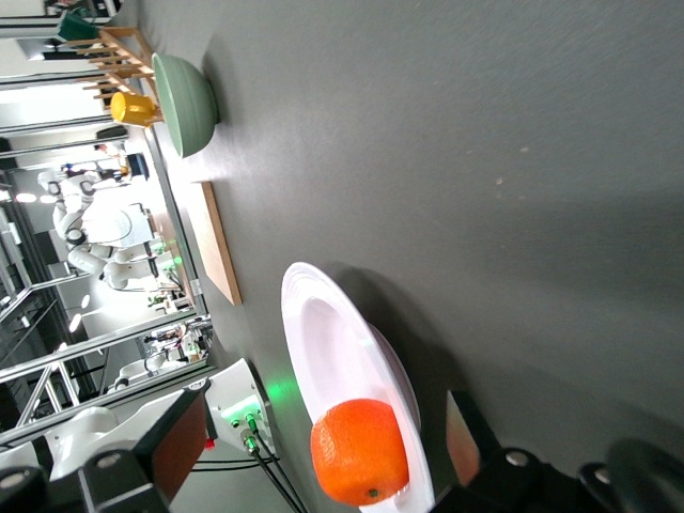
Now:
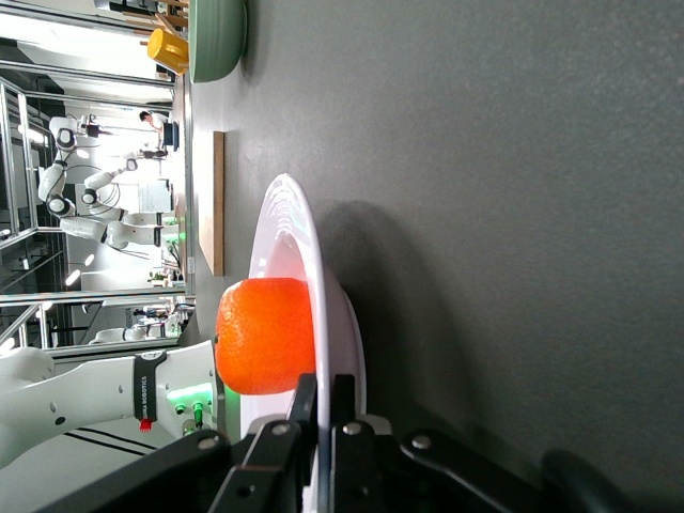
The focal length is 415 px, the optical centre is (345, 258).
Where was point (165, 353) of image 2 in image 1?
[208, 379]
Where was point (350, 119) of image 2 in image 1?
[336, 208]
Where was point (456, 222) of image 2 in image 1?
[425, 288]
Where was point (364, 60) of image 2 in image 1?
[338, 172]
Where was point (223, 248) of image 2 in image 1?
[236, 280]
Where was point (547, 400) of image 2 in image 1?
[491, 383]
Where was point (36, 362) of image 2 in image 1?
[103, 418]
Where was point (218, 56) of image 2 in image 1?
[199, 134]
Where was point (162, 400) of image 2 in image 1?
[218, 419]
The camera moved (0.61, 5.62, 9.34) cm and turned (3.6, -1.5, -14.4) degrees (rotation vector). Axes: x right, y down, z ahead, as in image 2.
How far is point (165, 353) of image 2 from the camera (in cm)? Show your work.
In image 1: (208, 379)
Lens distortion: small
Without the rotation = (208, 379) rotated by (-3.6, 1.5, 14.4) degrees = (188, 369)
Shift in x = 188 − 165 = 23 px
Pixels from centre = 188 − 345 = -157 px
Depth = (focal length × move right − pixels from centre × move ahead) ÷ shift = (415 × 0.61 − (-157) × 9.34) ÷ 23 = (253.15 − (-1466.38)) ÷ 23 = 1719.53 ÷ 23 = 74.8 cm
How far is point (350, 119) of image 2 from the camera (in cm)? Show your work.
In image 1: (336, 208)
Lens distortion: small
Without the rotation = (336, 208) rotated by (-3.6, 1.5, 14.4) degrees = (356, 235)
Shift in y = 235 − 119 = 116 px
Pixels from centre = 235 − 258 = -23 px
Depth = (focal length × move down − pixels from centre × move ahead) ÷ shift = (415 × 5.62 − (-23) × 9.34) ÷ 116 = (2332.3 − (-214.82)) ÷ 116 = 2547.12 ÷ 116 = 22.0 cm
